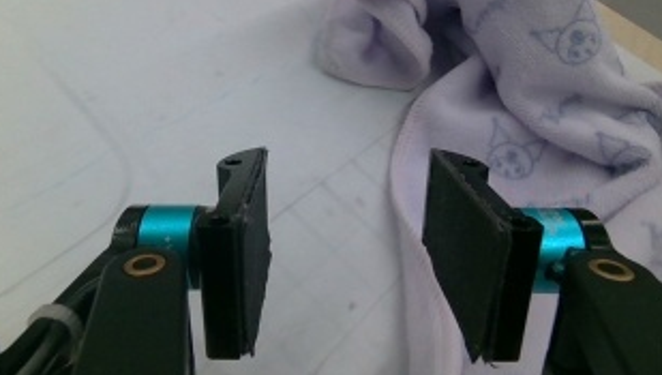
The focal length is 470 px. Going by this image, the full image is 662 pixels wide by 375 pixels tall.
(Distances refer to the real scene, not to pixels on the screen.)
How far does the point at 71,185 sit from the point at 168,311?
122mm

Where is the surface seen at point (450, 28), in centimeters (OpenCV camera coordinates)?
(6.5, -8.7, 25.4)

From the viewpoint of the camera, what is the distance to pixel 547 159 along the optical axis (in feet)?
0.711

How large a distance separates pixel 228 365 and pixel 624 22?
44.1 centimetres

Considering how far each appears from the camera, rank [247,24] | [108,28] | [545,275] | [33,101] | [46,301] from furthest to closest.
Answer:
[247,24], [108,28], [33,101], [46,301], [545,275]

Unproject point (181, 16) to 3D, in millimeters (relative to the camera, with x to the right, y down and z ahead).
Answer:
(-76, -86, 225)

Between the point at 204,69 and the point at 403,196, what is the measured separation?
4.18 inches

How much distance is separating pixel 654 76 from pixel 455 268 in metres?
0.326

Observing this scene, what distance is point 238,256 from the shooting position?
74mm

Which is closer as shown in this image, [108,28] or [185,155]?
[185,155]

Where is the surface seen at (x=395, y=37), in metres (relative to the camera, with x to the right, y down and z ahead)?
(0.031, -0.073, 0.226)

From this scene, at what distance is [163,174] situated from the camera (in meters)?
0.172

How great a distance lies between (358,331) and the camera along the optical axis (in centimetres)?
16.0

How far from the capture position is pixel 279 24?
24.4 centimetres

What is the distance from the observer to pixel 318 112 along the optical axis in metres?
0.214

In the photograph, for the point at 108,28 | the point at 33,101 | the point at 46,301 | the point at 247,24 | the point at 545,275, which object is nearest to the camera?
the point at 545,275

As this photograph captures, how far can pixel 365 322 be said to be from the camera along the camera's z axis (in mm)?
163

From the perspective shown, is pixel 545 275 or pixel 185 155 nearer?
pixel 545 275

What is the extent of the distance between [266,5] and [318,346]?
0.183 meters

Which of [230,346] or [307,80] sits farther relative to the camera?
[307,80]

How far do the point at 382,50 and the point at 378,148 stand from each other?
0.188 ft

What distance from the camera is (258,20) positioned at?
0.788 ft

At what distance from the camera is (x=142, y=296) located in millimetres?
62
